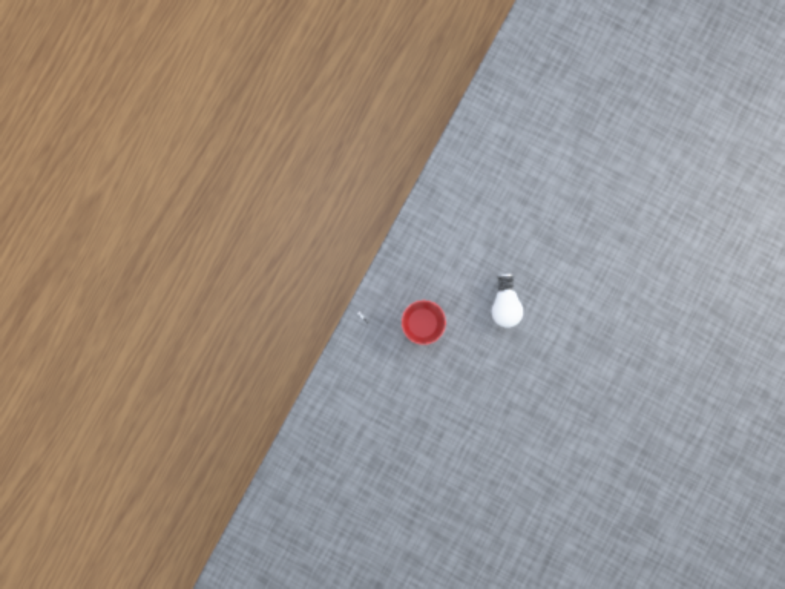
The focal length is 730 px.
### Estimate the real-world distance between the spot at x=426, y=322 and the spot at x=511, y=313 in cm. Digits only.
12.7

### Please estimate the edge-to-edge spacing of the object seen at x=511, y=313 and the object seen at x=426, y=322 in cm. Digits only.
7.2

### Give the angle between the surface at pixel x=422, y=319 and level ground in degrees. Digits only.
1

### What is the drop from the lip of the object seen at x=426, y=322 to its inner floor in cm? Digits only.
4.2

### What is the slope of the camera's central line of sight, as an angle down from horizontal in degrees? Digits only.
86

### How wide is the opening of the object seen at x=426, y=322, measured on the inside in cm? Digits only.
6.1

